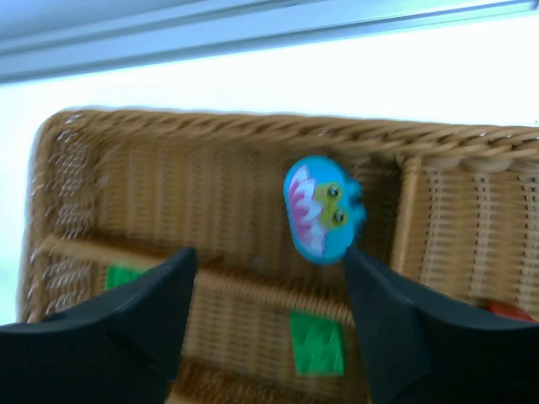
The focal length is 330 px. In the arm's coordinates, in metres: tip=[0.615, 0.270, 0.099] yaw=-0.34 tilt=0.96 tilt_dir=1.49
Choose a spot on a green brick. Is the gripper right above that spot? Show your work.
Green brick: at (317, 336)
Going straight down, the gripper lands at: (304, 245)
Error right in the image ≈ 0.004 m
Error up in the image ≈ -0.059 m
Image right, in the arm's axes = (cos(yaw), sin(yaw)) = (cos(-0.34), sin(-0.34)) = (0.943, -0.333)
Image up, in the arm's axes = (-sin(yaw), cos(yaw)) = (0.333, 0.943)
Move = error right × image right + error up × image up = 0.004 × (0.943, -0.333) + (-0.059) × (0.333, 0.943) = (-0.016, -0.057) m
Target = tip + move = (0.615, 0.270) + (-0.016, -0.057) = (0.599, 0.213) m
Distance to move = √((-0.016)² + (-0.057)²) = 0.059 m
Lined up (within 0.02 m)? 0.059 ≥ 0.02, so no
